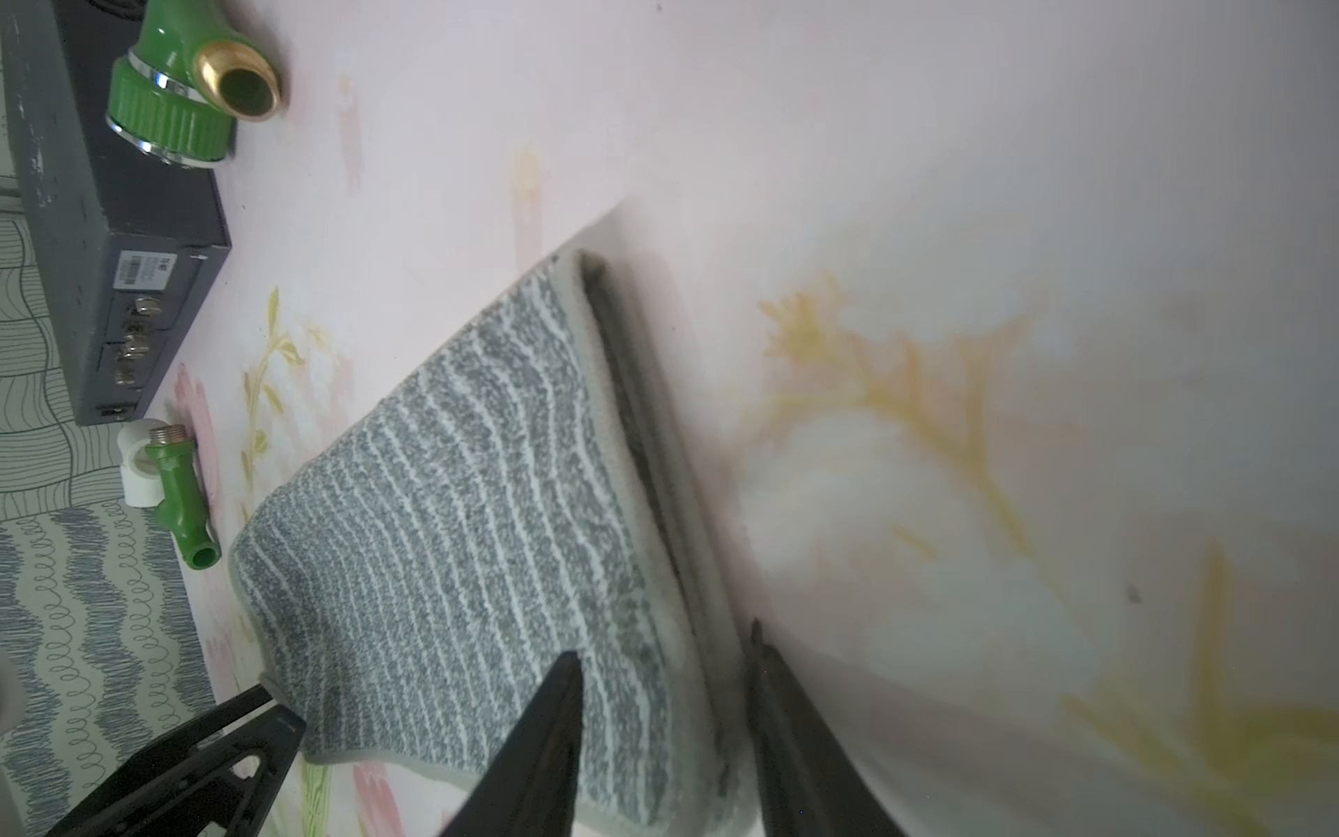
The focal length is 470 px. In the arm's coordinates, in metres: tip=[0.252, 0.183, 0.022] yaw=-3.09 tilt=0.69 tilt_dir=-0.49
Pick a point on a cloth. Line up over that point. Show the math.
Cloth: pixel (485, 536)
Spot straight below the gripper: (680, 667)
Offset right in the image ≈ -0.064 m
Offset up in the image ≈ 0.014 m
Image right, in the arm's axes = (cos(yaw), sin(yaw)) = (cos(-3.09), sin(-3.09)) = (-0.999, -0.052)
Image up, in the arm's axes = (-sin(yaw), cos(yaw)) = (0.052, -0.999)
Move = offset right × image right + offset up × image up = -0.064 × (-0.999, -0.052) + 0.014 × (0.052, -0.999) = (0.065, -0.011) m
New position = tip + move = (0.252, 0.183) + (0.065, -0.011) = (0.317, 0.172) m
Length of the move = √(0.065² + (-0.011)²) = 0.066 m
Already lined up (within 0.02 m)? 0.066 ≥ 0.02, so no
